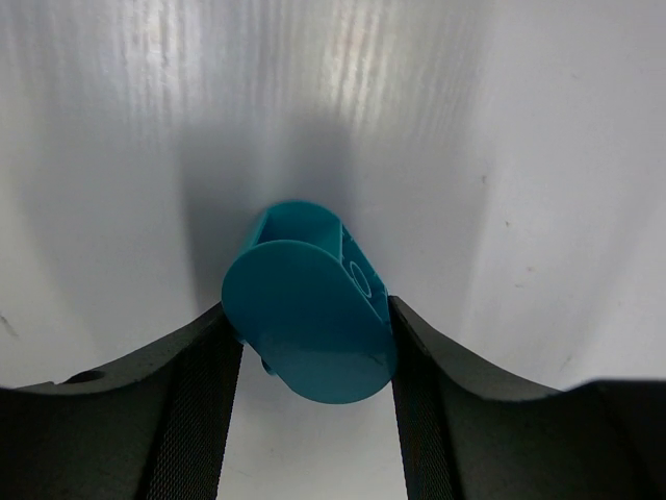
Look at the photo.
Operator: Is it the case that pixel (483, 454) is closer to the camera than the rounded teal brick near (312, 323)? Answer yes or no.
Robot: Yes.
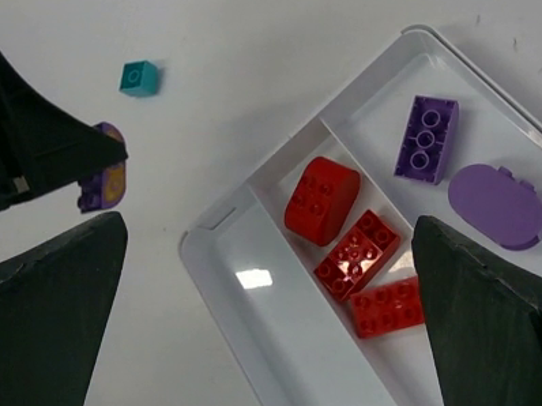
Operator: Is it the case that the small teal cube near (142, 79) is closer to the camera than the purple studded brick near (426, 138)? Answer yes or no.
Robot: No.
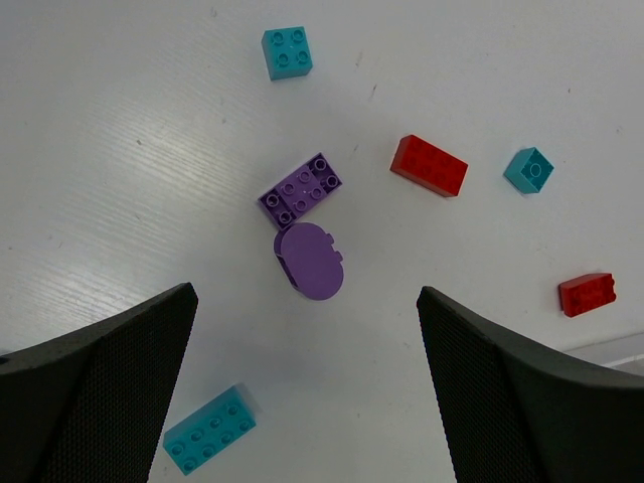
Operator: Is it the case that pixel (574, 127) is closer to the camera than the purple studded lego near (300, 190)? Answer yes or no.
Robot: No.
